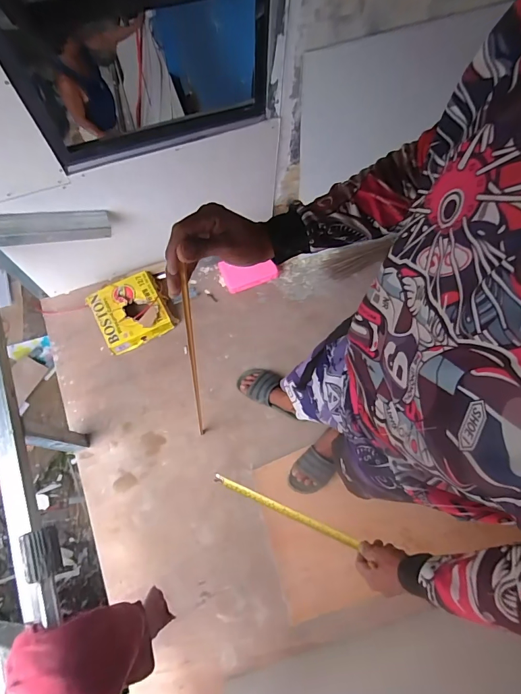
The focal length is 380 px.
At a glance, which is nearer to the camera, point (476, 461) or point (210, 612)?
point (476, 461)

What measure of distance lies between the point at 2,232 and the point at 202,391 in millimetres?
800

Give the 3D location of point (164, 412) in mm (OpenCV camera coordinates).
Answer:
(-354, 242, 1416)

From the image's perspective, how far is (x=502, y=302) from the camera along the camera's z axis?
241mm

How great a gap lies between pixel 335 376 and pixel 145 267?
45.46 inches

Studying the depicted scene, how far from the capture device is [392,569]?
1.965 feet

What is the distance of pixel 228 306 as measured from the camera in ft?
5.119

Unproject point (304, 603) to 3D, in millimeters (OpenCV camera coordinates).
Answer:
(138, 816, 1221)

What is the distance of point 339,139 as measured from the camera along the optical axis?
151.6 centimetres

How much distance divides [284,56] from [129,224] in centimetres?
70.2

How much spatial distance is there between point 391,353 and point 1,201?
1.164 m

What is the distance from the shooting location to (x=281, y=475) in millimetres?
1327

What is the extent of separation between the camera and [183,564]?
1.274m

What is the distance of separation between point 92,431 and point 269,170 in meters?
1.175

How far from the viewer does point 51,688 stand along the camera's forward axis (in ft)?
1.679

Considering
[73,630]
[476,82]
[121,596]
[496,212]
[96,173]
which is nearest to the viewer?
[496,212]

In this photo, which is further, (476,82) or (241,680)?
(241,680)

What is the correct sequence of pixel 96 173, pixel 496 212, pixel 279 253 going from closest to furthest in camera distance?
pixel 496 212 → pixel 279 253 → pixel 96 173

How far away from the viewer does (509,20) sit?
0.787ft

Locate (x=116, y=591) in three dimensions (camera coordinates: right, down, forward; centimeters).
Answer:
(-46.4, 78.7, 123.7)

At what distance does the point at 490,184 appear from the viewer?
24.7 centimetres

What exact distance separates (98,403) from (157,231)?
2.215ft

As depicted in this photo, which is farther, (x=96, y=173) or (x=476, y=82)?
(x=96, y=173)
